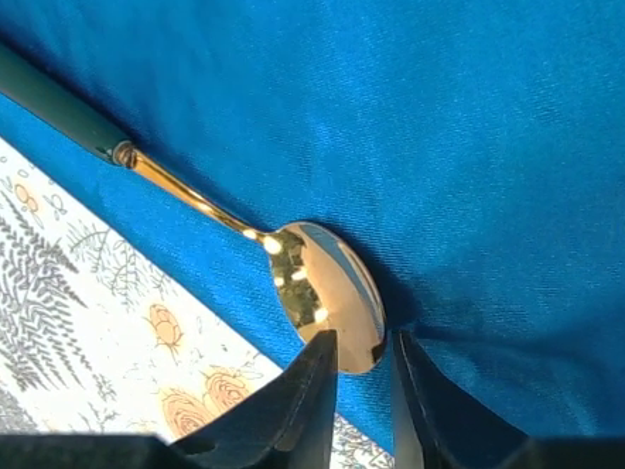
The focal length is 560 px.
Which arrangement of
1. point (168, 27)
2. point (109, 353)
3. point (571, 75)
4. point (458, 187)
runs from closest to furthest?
point (571, 75) → point (458, 187) → point (168, 27) → point (109, 353)

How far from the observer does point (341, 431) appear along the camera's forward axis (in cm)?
19.0

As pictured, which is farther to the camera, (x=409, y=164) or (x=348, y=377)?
(x=348, y=377)

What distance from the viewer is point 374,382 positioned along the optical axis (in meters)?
0.158

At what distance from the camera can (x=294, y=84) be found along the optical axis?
0.138 m

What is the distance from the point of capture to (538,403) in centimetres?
13.2

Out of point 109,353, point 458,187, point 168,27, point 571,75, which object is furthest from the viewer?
point 109,353

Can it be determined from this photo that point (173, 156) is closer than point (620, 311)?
No

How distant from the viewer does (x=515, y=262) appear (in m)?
0.122

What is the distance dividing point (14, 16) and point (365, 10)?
130 millimetres

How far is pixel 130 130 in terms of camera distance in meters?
0.181

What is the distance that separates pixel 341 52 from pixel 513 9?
0.039m

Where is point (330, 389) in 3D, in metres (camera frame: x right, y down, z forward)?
(0.004, 0.035, 0.124)

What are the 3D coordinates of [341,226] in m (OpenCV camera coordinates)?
(0.008, -0.002, 0.147)

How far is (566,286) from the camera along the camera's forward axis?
11.7 cm

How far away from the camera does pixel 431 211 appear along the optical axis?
0.130 metres

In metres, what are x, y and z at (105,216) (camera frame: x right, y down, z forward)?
(-0.071, -0.006, 0.199)

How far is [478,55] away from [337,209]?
5.3 centimetres

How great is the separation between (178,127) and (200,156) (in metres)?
0.010

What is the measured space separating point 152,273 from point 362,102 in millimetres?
120

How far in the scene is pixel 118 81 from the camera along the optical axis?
0.175 m

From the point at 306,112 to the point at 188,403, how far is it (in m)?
0.155

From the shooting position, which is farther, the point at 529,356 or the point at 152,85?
the point at 152,85
